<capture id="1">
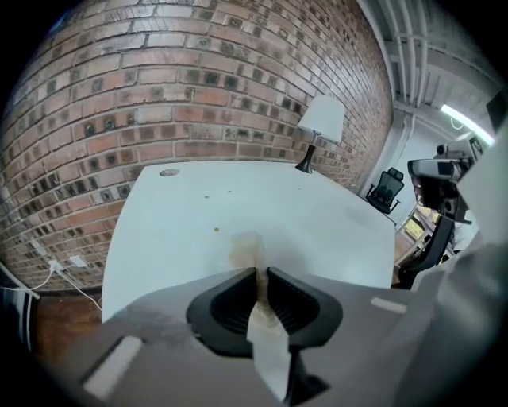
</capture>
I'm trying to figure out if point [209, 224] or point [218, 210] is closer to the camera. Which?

point [209, 224]

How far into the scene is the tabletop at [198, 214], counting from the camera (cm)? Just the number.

19

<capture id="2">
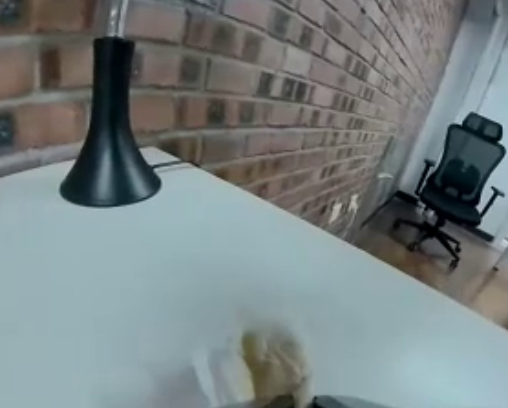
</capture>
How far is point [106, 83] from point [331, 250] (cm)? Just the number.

24

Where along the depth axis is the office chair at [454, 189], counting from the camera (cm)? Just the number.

202

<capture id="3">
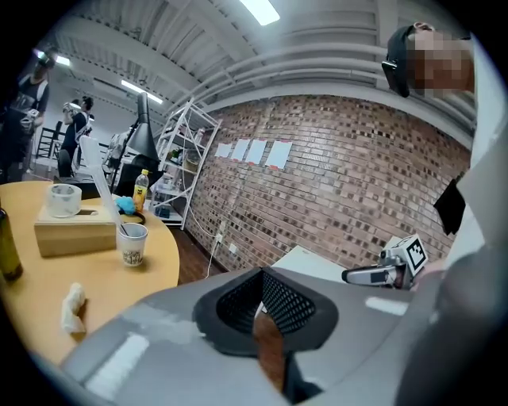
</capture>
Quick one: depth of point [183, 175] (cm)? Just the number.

210

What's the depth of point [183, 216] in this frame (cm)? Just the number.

196

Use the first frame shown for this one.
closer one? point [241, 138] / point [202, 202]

point [202, 202]

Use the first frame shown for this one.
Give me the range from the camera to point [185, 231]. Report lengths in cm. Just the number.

16

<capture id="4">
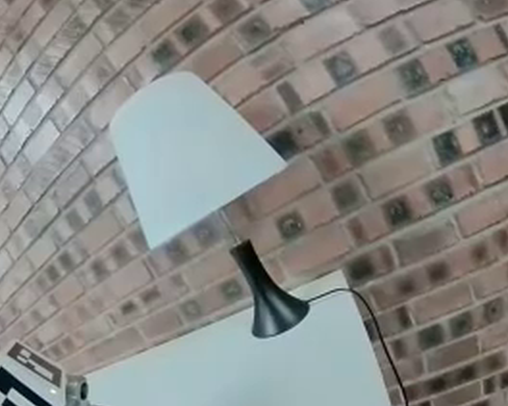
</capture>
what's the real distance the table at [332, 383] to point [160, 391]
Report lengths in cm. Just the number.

28

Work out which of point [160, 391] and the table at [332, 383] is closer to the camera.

table at [332, 383]

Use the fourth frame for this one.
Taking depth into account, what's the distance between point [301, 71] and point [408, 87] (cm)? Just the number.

17

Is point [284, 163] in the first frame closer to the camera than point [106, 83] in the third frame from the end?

No

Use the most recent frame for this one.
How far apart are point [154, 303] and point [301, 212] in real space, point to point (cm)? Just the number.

35

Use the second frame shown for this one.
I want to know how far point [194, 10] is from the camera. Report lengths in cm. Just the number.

36

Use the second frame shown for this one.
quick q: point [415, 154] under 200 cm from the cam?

No

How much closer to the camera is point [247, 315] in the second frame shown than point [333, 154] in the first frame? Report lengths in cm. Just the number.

70

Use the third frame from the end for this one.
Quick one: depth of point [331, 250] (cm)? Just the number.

24

